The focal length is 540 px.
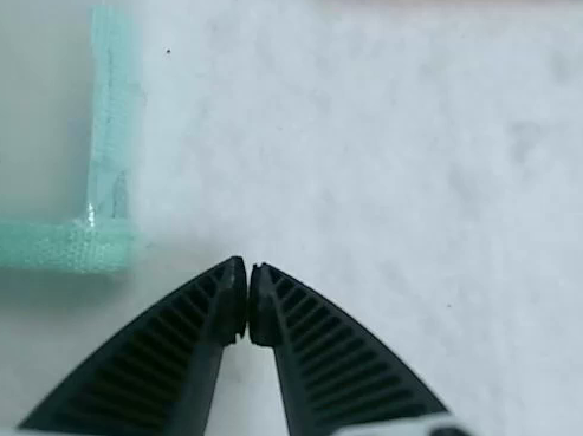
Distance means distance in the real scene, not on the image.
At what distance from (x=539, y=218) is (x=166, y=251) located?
12.6 centimetres

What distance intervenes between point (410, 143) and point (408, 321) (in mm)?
60

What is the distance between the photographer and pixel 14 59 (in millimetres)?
160

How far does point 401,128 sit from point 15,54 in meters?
0.13

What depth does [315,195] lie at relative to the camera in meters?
0.18

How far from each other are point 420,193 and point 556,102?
2.33 inches

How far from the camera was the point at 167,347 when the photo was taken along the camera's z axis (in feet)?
0.34

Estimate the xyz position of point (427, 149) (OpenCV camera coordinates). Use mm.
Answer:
(46, -23, 185)

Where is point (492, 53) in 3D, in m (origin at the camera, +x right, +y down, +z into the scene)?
(0.071, -0.058, 0.191)

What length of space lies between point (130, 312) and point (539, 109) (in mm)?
153

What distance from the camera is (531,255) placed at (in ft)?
0.61

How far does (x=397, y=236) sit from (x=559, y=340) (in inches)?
2.47

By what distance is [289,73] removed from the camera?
180 mm

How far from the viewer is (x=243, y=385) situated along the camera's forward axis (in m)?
0.17

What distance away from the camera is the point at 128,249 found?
0.532ft

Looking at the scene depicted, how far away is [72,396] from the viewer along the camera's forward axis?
90 millimetres

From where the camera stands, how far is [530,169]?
0.19 m

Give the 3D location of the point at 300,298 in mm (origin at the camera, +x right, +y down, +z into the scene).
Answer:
(2, 18, 121)
